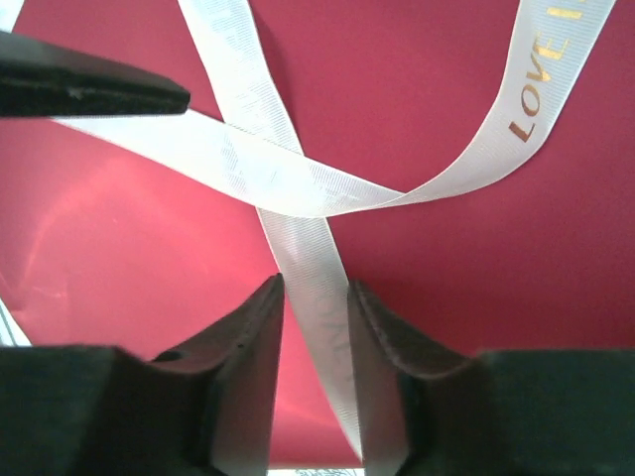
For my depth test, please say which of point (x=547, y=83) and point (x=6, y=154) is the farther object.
Of point (x=547, y=83) and point (x=6, y=154), the more remote from the camera is point (x=6, y=154).
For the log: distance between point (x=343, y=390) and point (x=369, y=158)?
Going straight from point (x=343, y=390) to point (x=369, y=158) covers 9.2 cm.
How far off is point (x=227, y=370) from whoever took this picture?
Looking through the camera, point (x=227, y=370) is about 6.4 cm away.
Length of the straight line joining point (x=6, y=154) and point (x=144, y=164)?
Measured point to point, point (x=6, y=154) and point (x=144, y=164) are 6.2 cm apart.
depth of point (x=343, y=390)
In camera coordinates, point (x=343, y=390) has a depth of 15.6 cm.
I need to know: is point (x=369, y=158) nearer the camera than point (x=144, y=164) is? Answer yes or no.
Yes
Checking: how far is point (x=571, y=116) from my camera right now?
Seen from the camera, point (x=571, y=116) lies at a depth of 10.3 cm.
